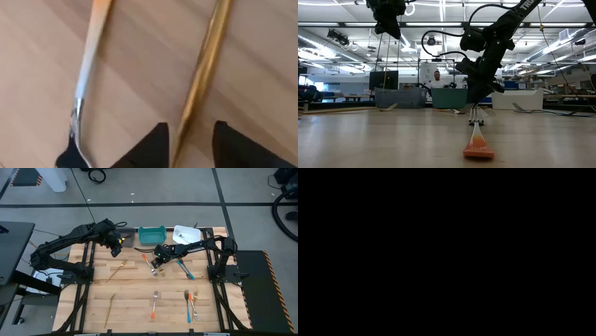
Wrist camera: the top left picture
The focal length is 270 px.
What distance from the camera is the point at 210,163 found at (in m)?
0.124

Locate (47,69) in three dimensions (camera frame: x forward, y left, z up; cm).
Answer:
(15.7, 5.8, 0.8)

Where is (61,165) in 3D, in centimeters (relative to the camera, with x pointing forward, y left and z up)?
(15.1, 4.8, -4.5)

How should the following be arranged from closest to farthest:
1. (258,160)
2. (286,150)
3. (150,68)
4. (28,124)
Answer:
(258,160), (286,150), (150,68), (28,124)

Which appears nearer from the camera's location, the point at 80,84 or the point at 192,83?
the point at 192,83

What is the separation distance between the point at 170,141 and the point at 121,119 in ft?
0.093

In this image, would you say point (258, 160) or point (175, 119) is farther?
point (175, 119)

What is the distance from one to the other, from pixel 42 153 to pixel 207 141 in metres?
0.095

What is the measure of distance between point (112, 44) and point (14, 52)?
6.5 centimetres

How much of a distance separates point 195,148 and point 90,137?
0.187ft

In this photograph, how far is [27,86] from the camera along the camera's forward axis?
6.37 inches

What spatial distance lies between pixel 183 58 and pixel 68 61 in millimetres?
66

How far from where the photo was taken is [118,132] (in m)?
0.141

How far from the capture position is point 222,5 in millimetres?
124

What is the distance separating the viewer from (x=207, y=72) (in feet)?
0.412

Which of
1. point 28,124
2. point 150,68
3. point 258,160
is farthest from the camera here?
point 28,124

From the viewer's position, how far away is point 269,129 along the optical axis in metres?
0.115

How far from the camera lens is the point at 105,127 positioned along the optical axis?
144 millimetres

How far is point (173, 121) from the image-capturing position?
0.429 feet

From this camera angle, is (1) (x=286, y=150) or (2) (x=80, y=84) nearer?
(1) (x=286, y=150)

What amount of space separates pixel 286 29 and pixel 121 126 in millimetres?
92

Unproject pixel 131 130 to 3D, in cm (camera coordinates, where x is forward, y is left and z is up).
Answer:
(13.8, 0.8, -2.4)

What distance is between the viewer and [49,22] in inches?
6.21
